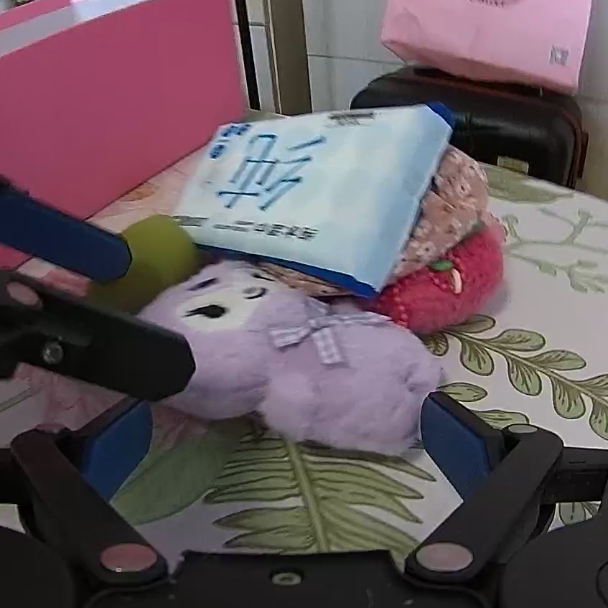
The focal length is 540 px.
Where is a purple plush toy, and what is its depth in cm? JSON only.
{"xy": [330, 375], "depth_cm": 15.4}
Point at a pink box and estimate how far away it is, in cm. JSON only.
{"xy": [82, 90], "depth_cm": 25.9}
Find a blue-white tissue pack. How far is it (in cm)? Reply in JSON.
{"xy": [321, 197], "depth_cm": 19.1}
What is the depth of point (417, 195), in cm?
17.9
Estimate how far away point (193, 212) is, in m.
0.228
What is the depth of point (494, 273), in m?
0.192
